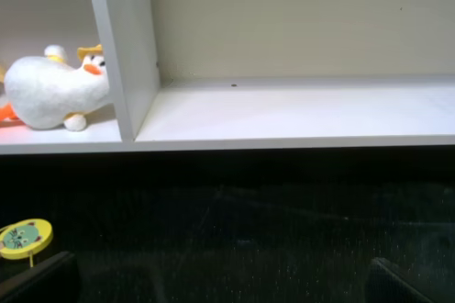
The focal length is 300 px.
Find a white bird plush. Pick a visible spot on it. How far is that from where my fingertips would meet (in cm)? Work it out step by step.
Where the fingertips would meet: at (223, 260), depth ≈ 9.9 cm
White bird plush: at (55, 92), depth ≈ 31.1 cm
Ahead = object depth - fingertip depth = 31.1 - 9.9 = 21.2 cm
Right of the fingertips ≈ -17.4 cm
Down from the fingertips ≈ -11.0 cm
Distance = √(ahead² + right² + down²) = √(21.2² + (-17.4)² + (-11.0)²) = 29.5 cm
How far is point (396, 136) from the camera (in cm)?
31.3
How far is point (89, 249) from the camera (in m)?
0.302
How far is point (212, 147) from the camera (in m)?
0.315
